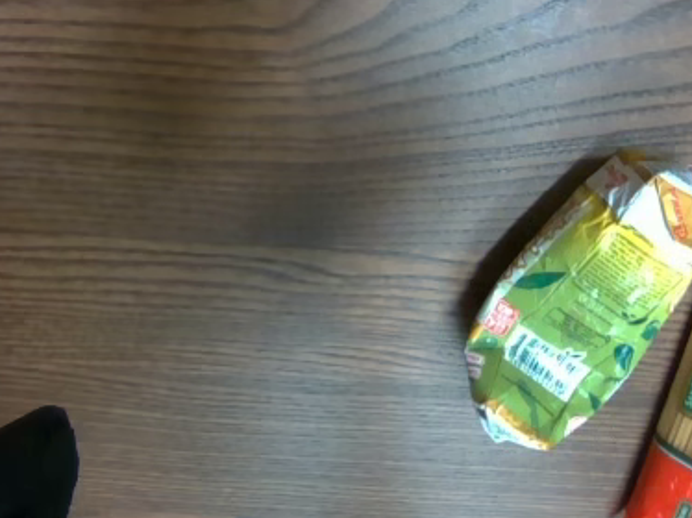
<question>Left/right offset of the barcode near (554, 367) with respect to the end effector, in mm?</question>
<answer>75 to the right</answer>
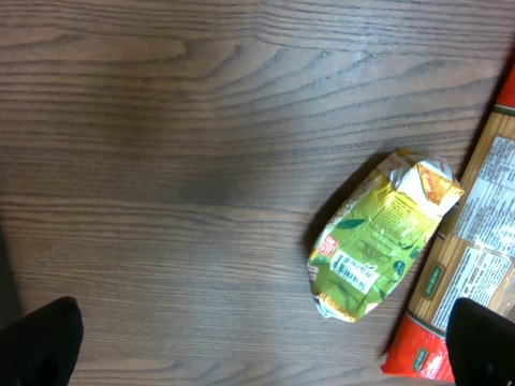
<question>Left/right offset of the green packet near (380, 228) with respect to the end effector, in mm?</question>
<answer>85 to the right</answer>
